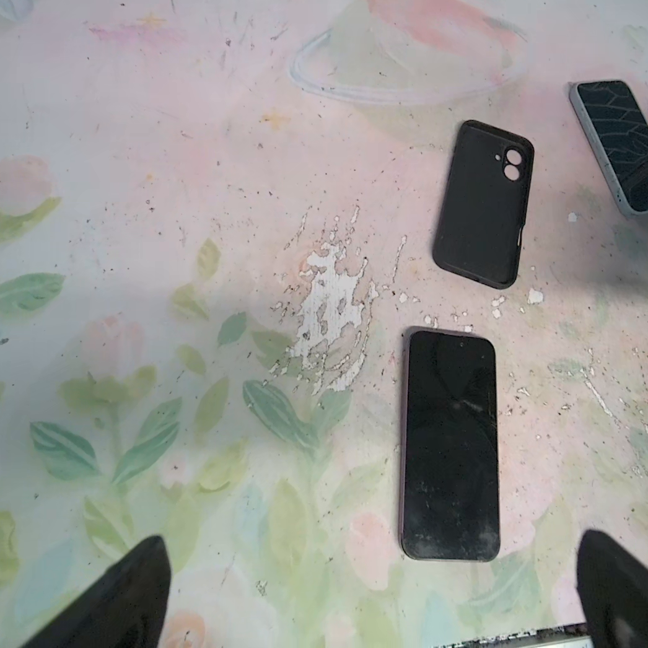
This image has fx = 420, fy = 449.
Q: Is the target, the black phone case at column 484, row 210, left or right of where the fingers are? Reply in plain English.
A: Relative to my fingers, the black phone case at column 484, row 210 is on my right.
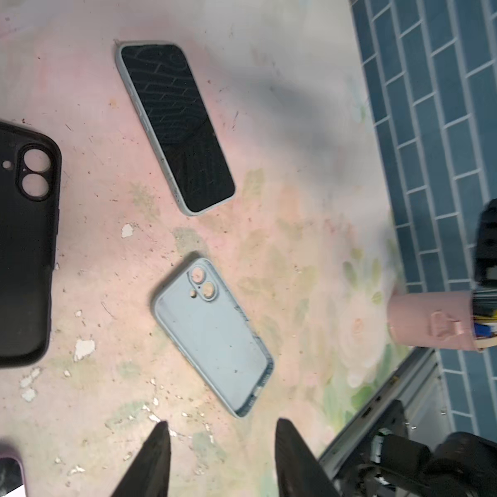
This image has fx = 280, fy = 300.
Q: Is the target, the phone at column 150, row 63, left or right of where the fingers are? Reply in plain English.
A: Relative to my fingers, the phone at column 150, row 63 is on my left.
